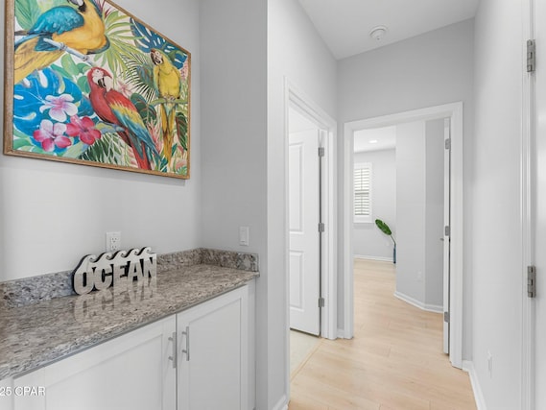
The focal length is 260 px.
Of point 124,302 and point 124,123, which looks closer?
point 124,302

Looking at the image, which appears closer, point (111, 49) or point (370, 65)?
point (111, 49)

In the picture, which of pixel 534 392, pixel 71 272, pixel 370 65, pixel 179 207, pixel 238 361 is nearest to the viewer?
pixel 534 392

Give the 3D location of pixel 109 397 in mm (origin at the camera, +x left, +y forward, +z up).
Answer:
(549, 914, -648)

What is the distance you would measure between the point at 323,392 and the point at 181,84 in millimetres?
2322

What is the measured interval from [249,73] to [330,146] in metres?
1.20

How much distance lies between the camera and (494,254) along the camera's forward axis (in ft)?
4.49

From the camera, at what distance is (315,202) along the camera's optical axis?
2.64 metres

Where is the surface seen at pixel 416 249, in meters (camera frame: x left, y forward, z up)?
(-1.96, 3.52, -0.60)

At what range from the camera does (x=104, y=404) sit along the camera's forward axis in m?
0.90

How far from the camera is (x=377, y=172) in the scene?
6.58 m

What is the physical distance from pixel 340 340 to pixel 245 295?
1550 millimetres

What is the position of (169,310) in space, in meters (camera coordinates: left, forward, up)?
(0.41, 1.08, -0.42)

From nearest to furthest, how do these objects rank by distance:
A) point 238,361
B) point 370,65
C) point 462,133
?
point 238,361 < point 462,133 < point 370,65

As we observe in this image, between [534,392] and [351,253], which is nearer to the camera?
[534,392]

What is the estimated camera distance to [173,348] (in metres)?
1.12

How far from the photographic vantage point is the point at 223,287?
4.40ft

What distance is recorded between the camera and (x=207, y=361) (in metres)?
1.27

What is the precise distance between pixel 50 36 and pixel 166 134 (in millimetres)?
635

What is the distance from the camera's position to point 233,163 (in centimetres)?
173

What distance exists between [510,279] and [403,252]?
278 cm

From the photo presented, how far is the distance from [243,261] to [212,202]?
1.57ft

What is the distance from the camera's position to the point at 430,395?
5.89ft
